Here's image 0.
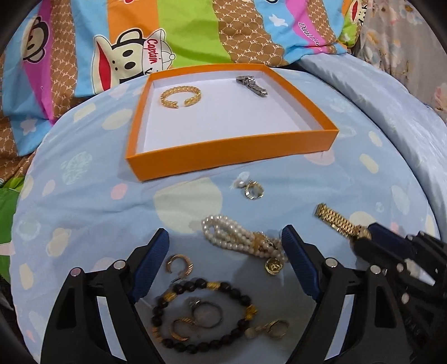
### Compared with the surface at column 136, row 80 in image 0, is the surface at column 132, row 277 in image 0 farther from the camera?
no

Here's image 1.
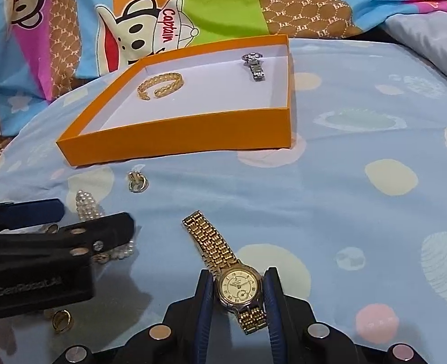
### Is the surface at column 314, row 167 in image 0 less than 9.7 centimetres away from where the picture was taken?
no

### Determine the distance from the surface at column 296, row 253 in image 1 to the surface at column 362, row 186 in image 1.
They're about 5.9 centimetres apart.

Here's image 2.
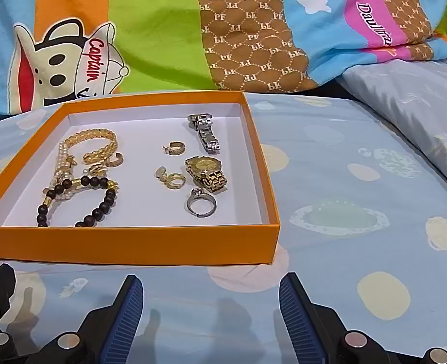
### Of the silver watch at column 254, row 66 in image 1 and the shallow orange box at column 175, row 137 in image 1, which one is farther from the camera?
Farther: the silver watch

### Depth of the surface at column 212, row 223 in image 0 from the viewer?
It's 12.2 centimetres away.

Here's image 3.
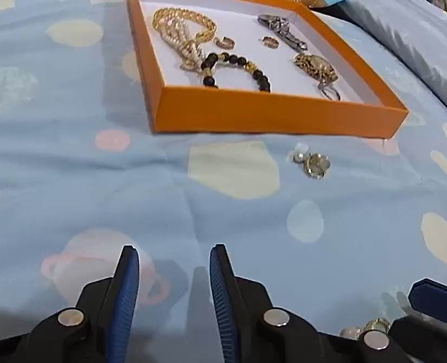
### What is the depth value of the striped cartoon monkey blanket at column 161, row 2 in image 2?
41.3 centimetres, roughly.

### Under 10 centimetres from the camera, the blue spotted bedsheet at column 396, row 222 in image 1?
no

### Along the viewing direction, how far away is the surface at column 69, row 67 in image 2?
40.0 centimetres or so.

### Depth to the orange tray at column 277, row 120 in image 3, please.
Depth: 20.6 centimetres.

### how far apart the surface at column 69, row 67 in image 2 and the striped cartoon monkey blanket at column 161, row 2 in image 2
They're about 17.7 centimetres apart.

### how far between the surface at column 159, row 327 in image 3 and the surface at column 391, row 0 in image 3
Close to 71.3 centimetres.

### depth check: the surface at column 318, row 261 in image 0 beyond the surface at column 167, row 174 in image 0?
no

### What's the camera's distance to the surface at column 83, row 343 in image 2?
It's roughly 6.8 centimetres from the lens.

